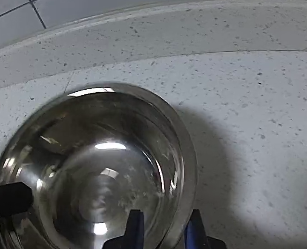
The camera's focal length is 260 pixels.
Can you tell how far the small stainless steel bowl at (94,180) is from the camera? It's roughly 0.165 m from the lens.
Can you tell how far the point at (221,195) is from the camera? It's roughly 0.155 m from the lens.
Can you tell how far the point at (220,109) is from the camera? It's roughly 0.201 m from the lens.
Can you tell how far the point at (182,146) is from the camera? It's roughly 0.134 m from the lens.
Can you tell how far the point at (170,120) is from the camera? It's roughly 0.145 m from the lens.
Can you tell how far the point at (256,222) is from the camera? It's roughly 0.138 m from the lens.
